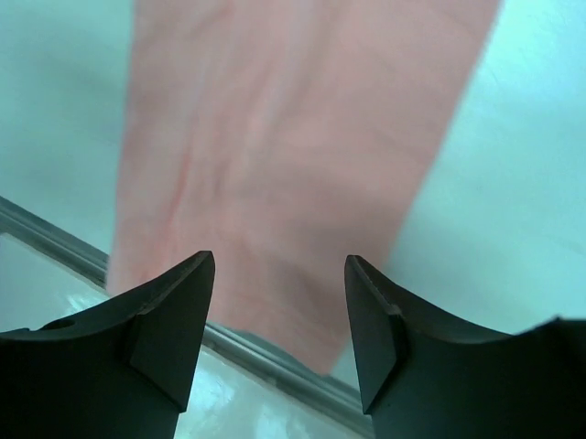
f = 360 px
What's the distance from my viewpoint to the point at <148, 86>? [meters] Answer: 0.247
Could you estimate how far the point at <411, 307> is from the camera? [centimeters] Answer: 9.0
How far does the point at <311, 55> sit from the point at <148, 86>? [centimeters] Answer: 11.7
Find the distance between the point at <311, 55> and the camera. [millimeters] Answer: 210
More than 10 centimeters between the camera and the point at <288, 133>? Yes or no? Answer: Yes.
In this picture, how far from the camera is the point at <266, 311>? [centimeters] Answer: 26.6
